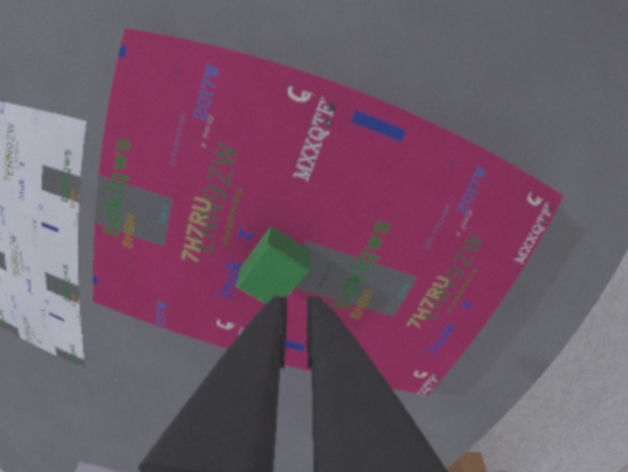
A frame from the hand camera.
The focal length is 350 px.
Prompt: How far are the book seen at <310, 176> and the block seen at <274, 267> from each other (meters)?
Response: Best guess: 0.04 m.

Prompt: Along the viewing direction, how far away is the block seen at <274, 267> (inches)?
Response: 6 in, roughly.

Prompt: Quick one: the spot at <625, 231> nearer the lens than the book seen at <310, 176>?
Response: No

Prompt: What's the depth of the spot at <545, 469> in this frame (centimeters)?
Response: About 175 cm.

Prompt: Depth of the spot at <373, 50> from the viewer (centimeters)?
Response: The depth is 15 cm.

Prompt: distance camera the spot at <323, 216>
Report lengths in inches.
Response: About 6 in.

